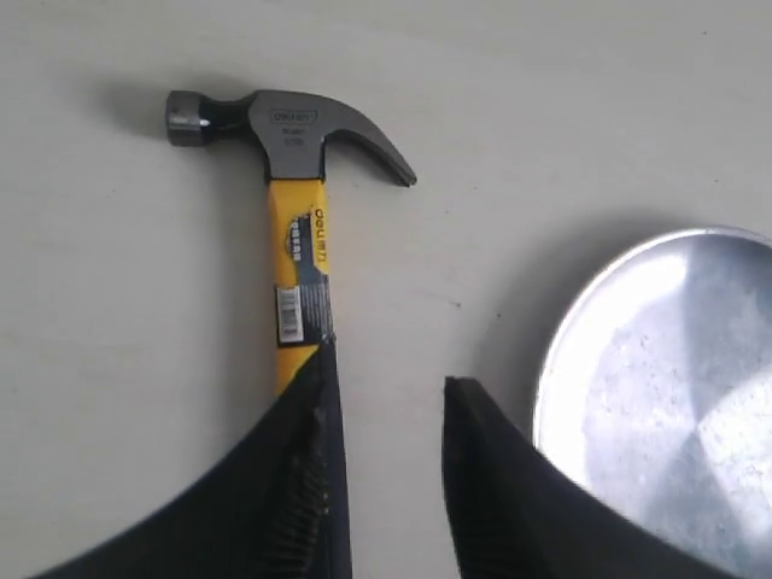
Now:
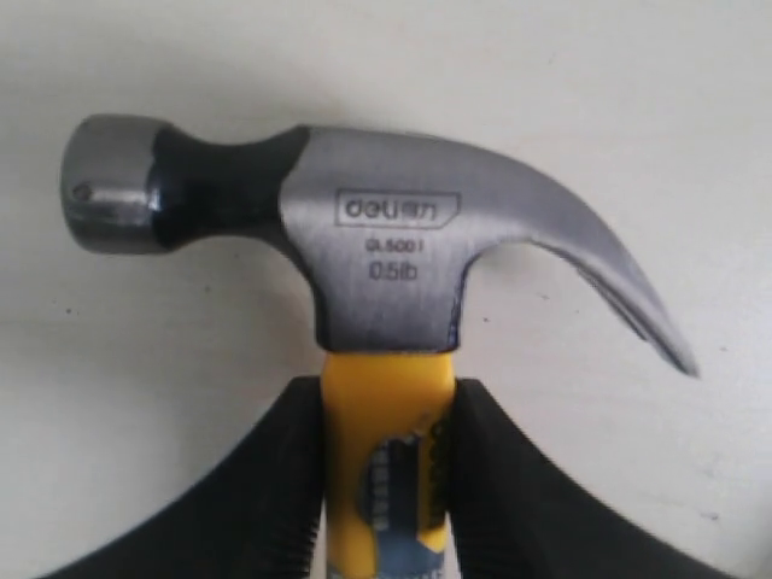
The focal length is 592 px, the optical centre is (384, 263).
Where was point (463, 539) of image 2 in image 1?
on the gripper
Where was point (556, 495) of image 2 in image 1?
on the gripper
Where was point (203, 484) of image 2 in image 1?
on the gripper
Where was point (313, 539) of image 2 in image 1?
on the gripper
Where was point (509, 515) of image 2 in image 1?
on the gripper
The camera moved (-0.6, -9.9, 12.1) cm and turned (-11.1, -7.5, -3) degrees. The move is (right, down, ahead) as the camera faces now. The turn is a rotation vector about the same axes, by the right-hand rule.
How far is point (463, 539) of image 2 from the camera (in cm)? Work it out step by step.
In image 1: it moves with the camera, so can't triangulate
Depth by eye ≈ 9.9 cm
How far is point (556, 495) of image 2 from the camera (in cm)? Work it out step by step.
In image 1: it moves with the camera, so can't triangulate
Depth by eye ≈ 7.7 cm
